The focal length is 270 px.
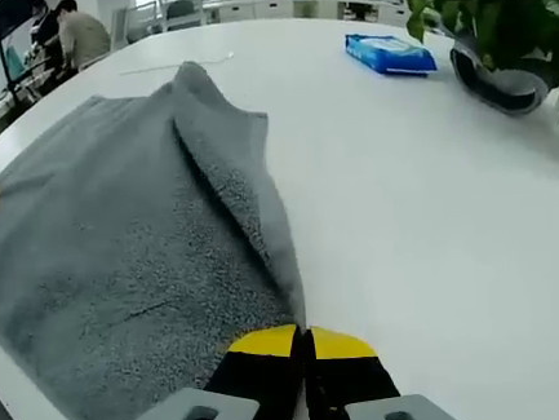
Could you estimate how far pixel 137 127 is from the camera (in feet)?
0.838

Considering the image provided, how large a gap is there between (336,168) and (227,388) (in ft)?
0.572

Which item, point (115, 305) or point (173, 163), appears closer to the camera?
point (115, 305)

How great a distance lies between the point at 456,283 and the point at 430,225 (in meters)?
0.045

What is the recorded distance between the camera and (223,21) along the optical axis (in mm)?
2203

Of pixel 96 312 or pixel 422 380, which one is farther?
pixel 96 312

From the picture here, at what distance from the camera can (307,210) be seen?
0.179m

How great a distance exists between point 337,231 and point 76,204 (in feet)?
0.688

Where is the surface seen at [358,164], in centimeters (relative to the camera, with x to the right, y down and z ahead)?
(6.2, -3.6, 20.8)

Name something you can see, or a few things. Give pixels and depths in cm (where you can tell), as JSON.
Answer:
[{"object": "blue packet", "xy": [385, 56], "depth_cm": 34.5}, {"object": "potted plant", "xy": [505, 9]}]

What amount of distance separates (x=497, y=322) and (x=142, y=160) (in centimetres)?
28.2

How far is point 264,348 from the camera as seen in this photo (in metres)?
0.086

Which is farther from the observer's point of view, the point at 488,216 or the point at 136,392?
the point at 488,216

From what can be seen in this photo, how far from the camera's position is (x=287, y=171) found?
0.208m

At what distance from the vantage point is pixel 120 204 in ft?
0.595

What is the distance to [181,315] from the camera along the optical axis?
0.405 feet

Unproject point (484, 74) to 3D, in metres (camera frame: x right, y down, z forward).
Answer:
(0.302, -0.200, 0.282)

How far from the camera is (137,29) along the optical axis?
1.994 metres
